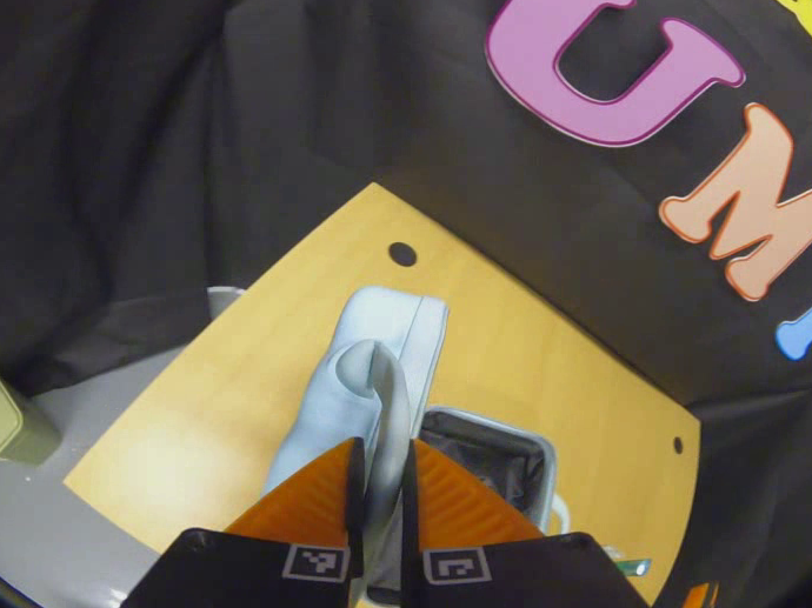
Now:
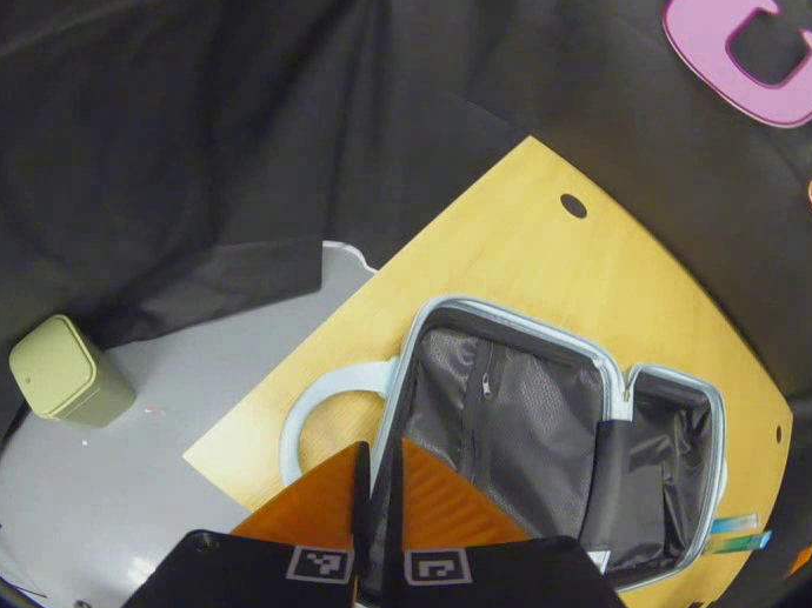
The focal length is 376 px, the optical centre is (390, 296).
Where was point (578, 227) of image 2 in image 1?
[404, 277]
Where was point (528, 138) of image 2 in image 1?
[370, 183]
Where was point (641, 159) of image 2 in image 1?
[477, 195]
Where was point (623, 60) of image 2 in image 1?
[447, 98]
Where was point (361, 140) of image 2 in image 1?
[225, 195]
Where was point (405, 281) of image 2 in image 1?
[210, 349]
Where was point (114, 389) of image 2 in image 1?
[43, 432]
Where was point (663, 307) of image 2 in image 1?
[502, 341]
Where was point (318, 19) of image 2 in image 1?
[162, 95]
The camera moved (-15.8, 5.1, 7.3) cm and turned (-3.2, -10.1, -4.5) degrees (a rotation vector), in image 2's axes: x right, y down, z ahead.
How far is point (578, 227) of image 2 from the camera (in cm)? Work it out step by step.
In image 1: (404, 277)
Lens distortion: too large to triangulate
Depth ≈ 52.2 cm
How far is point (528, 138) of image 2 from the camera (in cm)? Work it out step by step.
In image 1: (370, 183)
Lens distortion: too large to triangulate
Depth ≈ 62.8 cm
